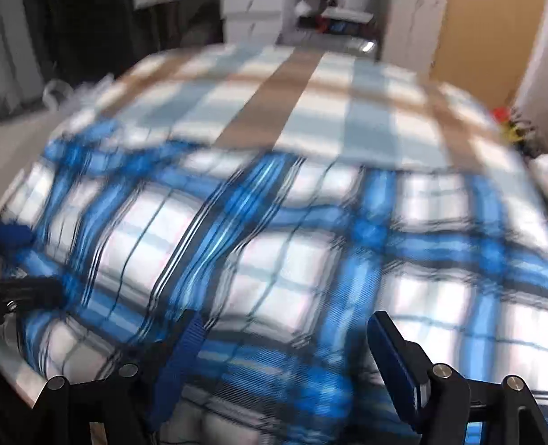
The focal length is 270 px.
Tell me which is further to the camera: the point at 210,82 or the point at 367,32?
the point at 367,32

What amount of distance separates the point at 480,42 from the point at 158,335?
83.82 inches

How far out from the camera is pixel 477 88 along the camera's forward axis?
1376mm

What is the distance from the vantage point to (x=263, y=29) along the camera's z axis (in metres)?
1.170

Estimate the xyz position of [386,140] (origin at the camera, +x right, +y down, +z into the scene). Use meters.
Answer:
(0.116, -0.087, 0.261)

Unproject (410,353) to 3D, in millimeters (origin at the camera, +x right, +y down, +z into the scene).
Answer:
(47, 45, 79)

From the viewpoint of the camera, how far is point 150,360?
0.253ft

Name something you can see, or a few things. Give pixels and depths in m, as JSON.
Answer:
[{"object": "cabinet", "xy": [408, 17], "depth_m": 0.893}]

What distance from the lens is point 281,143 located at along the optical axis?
0.251 m

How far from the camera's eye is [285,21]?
3.724 ft

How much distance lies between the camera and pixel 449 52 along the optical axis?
1.279 meters

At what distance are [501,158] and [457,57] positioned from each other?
1696 millimetres

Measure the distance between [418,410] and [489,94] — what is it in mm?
2221

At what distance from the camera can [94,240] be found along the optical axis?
171mm

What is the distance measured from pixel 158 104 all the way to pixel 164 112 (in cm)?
3.4

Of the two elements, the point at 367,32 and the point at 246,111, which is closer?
the point at 246,111

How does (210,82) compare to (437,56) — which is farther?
(437,56)

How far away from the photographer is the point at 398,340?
8.7 centimetres
